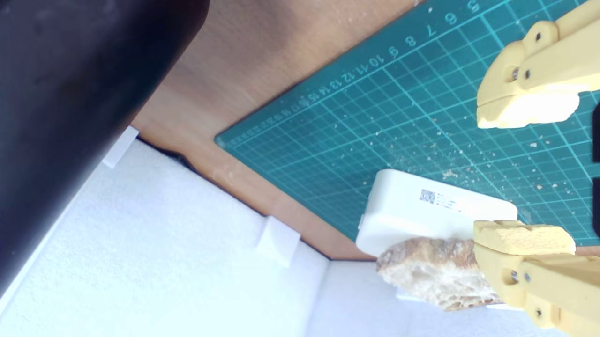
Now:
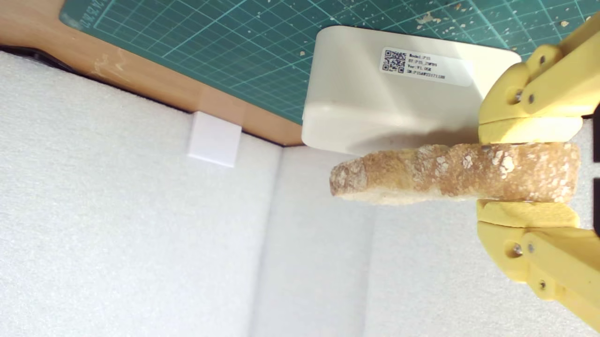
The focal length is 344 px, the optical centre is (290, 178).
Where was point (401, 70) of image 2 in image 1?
[432, 202]
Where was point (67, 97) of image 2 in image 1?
[188, 188]
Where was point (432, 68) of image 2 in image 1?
[452, 204]
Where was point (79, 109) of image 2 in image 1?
[193, 198]
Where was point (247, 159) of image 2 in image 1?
[300, 263]
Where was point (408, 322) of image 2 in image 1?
out of view
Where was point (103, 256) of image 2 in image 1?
[174, 317]
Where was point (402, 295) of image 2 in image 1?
out of view
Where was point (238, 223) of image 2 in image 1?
[282, 319]
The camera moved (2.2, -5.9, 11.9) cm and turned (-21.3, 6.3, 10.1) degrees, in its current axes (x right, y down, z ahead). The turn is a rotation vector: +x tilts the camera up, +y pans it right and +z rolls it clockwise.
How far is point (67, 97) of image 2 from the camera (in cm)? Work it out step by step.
Same point in image 1: (188, 188)
Lens distortion: small
With the camera's turn undone = (188, 188) rotated by (21.3, -6.3, -10.1) degrees = (130, 77)
Disparity in x = 130 - 67 = 63 px
Pixels from centre = 130 - 290 = -160 px
Depth = (focal length * move right - pixels from centre * move ahead) / disparity = (344 * 2.2 - (-160) * 11.9) / 63 = (756.8 - (-1904)) / 63 = 2660.8 / 63 = 42.2 cm
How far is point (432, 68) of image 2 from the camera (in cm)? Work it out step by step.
Same point in image 1: (452, 204)
Lens distortion: small
With the camera's turn undone = (452, 204) rotated by (21.3, -6.3, -10.1) degrees = (406, 49)
Disparity in x = 406 - 432 = -26 px
Pixels from centre = 406 - 290 = 116 px
Depth = (focal length * move right - pixels from centre * move ahead) / disparity = (344 * 2.2 - 116 * 11.9) / (-26) = (756.8 - 1380.4) / (-26) = -623.6 / (-26) = 24.0 cm
